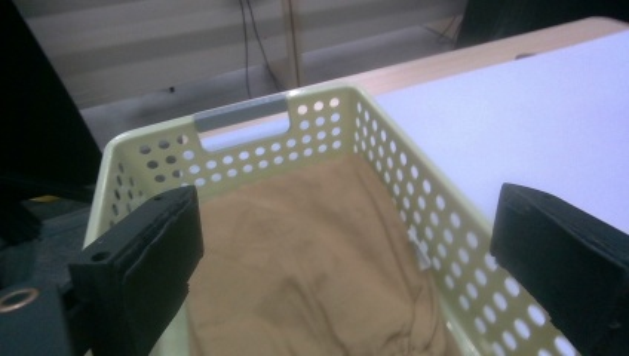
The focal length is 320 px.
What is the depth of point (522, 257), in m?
0.082
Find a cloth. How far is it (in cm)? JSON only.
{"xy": [312, 252], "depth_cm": 22.8}
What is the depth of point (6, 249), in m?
1.076
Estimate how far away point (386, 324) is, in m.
0.183
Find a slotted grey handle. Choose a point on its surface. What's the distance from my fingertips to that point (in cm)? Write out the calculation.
Where the fingertips would meet: at (342, 199), depth ≈ 11.4 cm
Slotted grey handle: at (241, 117), depth ≈ 27.1 cm
Ahead = object depth − fingertip depth = 27.1 − 11.4 = 15.7 cm
Right of the fingertips ≈ -7.2 cm
Down from the fingertips ≈ -5.8 cm
Distance = √(ahead² + right² + down²) = √(15.7² + (-7.2)² + (-5.8)²) = 18.2 cm
